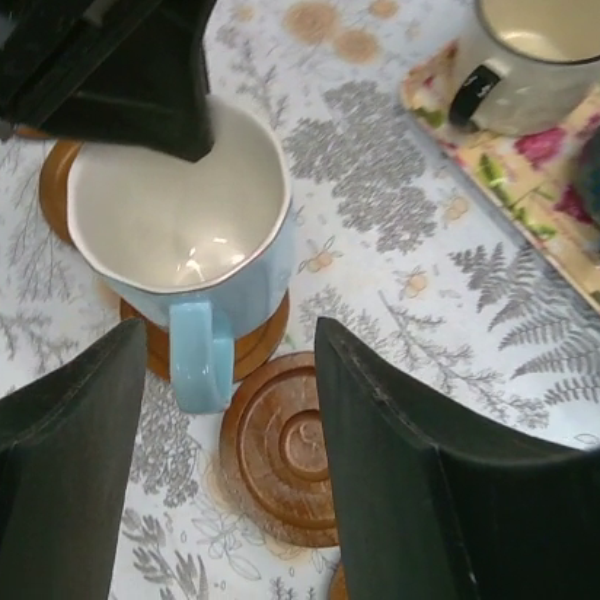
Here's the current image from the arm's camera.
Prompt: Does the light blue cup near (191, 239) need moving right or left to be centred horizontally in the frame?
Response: right

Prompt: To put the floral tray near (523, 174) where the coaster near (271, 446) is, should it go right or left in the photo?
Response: left

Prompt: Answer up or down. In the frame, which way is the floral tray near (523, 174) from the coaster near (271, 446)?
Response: up

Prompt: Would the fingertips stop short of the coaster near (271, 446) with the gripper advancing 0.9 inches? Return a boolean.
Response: true

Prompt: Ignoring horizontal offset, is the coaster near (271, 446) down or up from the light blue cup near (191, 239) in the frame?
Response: down

